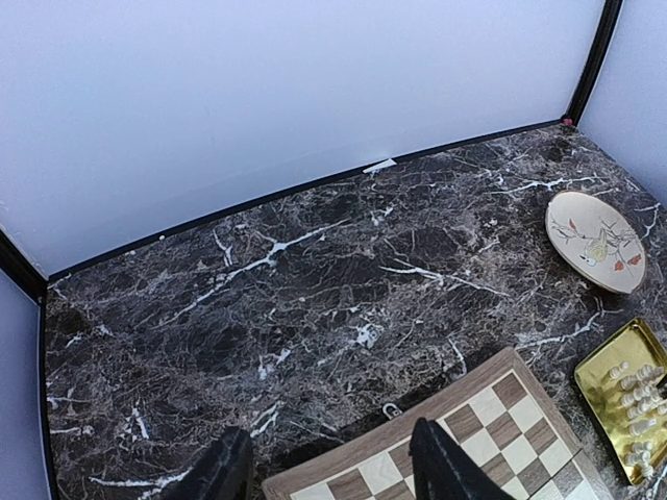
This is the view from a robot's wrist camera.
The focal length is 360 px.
forward gap from fingertips along the gripper's pointing direction to the gold tray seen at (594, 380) = 17cm
gripper tip distance to the board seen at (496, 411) = 28cm
the gold tray left/right from fingers = right by 32cm
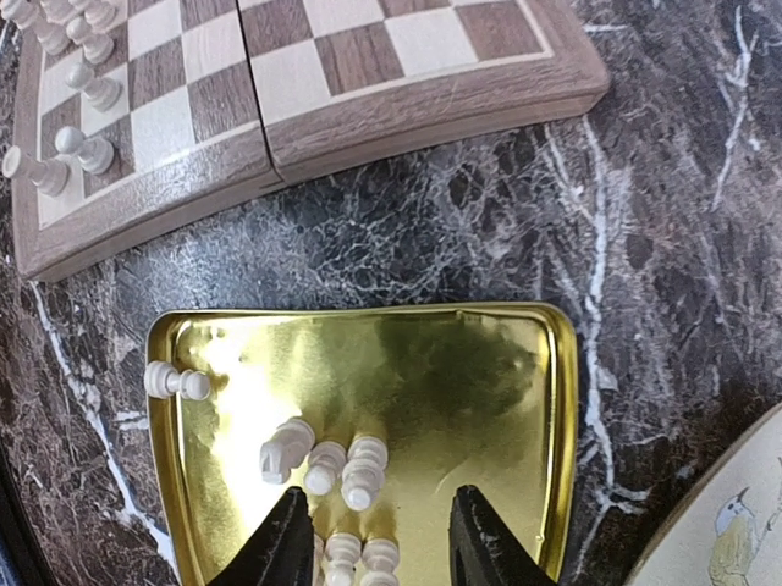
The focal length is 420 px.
forward gap from fingertips along the gripper's pointing direction to the board seen at (251, 98) = 10cm
gripper tip distance to the pawn seen at (164, 381) = 11cm
the bird-painted plate seen at (704, 531) left/right from fingers = right by 17cm
